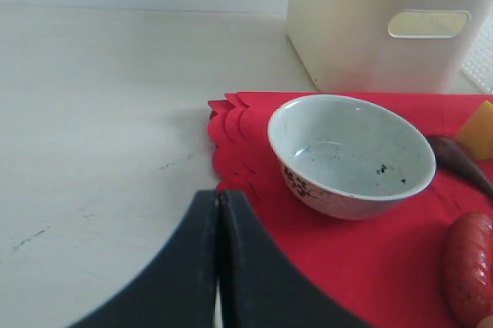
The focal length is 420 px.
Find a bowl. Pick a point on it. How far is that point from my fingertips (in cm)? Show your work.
Where the fingertips would meet: pixel (224, 220), depth ≈ 12.0 cm
Bowl: pixel (353, 159), depth ≈ 36.9 cm
Forward = object depth - fingertip depth = 36.9 - 12.0 = 24.9 cm
Right of the fingertips ≈ 11.7 cm
Down from the fingertips ≈ 1.3 cm
Straight-line distance = √(forward² + right² + down²) = √(24.9² + 11.7² + 1.3²) = 27.5 cm
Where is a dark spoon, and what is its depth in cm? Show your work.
Pixel: (452, 157)
Opposite edges: (455, 174), (468, 153)
Size in pixels = √((468 - 455)² + (174 - 153)²) = 25 px
Physical size ≈ 2.1 cm
Distance from the camera = focal length · physical size / size in pixels = 420 · 2.1 / 25 = 35.3 cm
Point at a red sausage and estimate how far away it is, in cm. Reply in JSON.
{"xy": [467, 255], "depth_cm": 27.6}
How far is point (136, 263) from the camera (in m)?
0.298
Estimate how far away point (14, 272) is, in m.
0.290
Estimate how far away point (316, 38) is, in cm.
47.1
